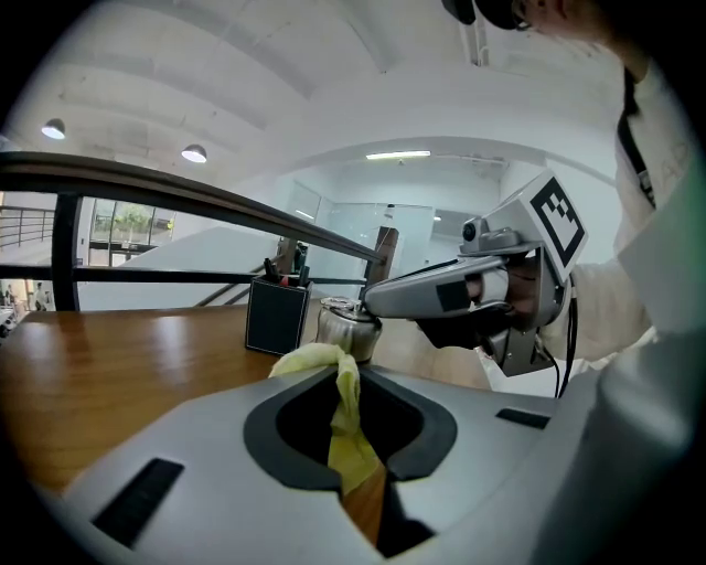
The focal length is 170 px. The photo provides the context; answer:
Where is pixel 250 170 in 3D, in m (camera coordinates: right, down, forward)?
(-2.179, -2.433, 2.899)

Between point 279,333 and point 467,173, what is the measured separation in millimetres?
3942

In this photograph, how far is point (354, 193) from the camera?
149.77 inches

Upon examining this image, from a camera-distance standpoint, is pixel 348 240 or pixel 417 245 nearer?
pixel 348 240

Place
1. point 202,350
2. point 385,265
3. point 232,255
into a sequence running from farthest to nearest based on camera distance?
point 232,255 > point 385,265 > point 202,350

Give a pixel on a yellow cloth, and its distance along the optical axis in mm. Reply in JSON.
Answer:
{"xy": [343, 418], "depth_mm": 87}

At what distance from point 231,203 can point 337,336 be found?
1.538ft

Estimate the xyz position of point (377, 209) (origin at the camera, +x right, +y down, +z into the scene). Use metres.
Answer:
(0.599, -1.656, 3.566)

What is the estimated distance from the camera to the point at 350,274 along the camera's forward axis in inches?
149.39

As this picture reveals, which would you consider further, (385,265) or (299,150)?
(299,150)

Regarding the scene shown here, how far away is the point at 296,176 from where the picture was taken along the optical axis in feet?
10.307

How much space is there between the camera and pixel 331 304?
0.133 meters

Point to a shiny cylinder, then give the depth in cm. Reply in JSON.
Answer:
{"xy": [348, 328], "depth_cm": 11.5}

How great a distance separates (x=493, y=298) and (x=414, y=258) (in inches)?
132.07

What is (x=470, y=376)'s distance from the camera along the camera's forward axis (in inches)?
11.23

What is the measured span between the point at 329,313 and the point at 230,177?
5.733 m

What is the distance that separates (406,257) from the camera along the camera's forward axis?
3283mm

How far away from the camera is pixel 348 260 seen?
3.833m

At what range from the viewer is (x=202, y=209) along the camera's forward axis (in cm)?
31.3
